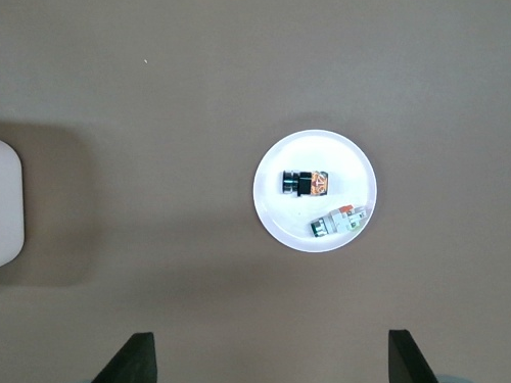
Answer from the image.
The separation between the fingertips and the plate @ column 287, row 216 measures 0.447 metres.
